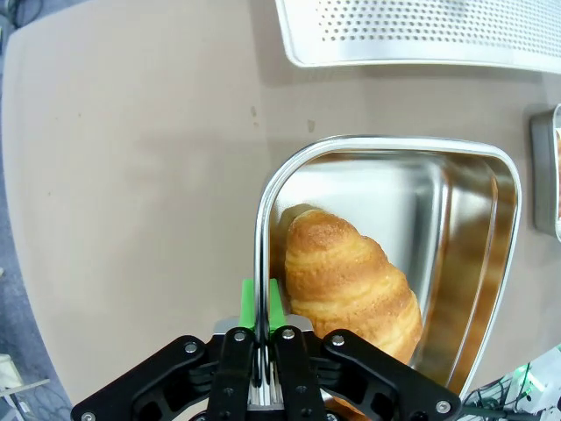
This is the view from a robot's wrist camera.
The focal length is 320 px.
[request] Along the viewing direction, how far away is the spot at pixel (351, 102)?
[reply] 30.4 cm
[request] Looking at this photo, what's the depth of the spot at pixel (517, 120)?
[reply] 31.8 cm
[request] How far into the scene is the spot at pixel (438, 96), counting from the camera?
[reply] 30.7 cm
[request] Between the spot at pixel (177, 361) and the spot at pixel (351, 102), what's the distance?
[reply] 28.8 cm
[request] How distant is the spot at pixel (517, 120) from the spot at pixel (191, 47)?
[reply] 40.8 cm
